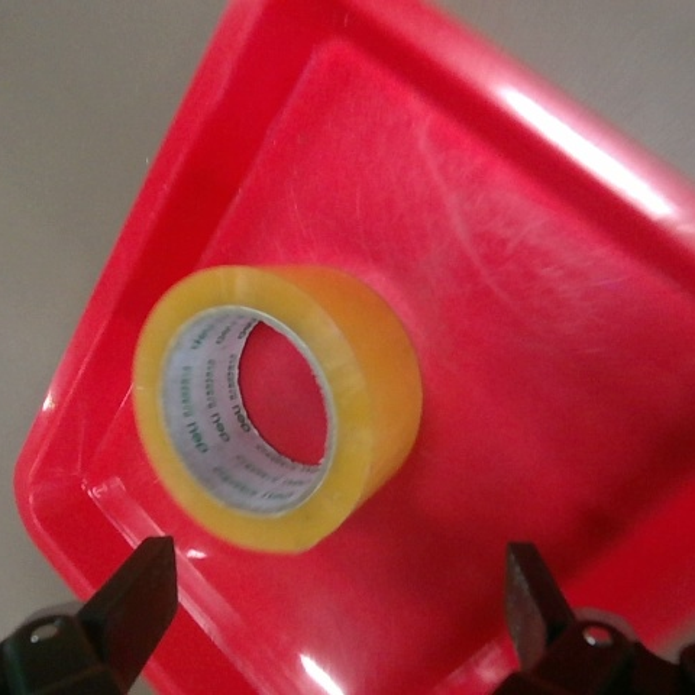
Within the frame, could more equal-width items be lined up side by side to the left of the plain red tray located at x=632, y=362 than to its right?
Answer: yes
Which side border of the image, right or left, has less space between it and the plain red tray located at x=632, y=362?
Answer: right
